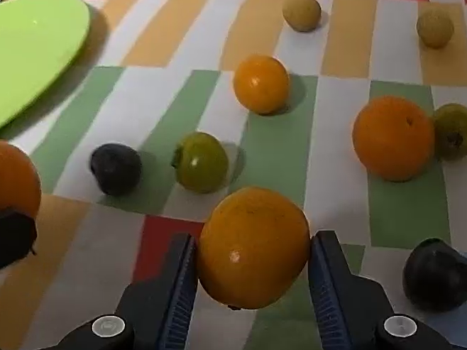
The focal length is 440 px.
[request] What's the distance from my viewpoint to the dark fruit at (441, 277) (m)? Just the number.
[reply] 0.146
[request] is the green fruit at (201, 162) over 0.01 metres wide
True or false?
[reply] true
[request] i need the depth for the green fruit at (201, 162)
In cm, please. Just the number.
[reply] 20.4
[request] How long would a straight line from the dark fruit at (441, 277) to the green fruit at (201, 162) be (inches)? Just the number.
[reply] 4.6
